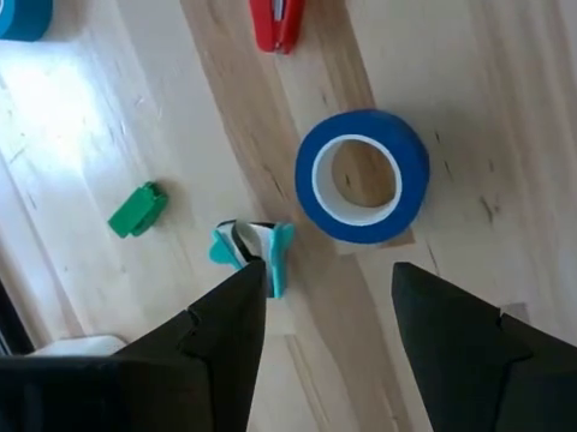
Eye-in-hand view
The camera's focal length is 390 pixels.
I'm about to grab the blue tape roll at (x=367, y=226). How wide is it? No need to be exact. About 0.06 m.
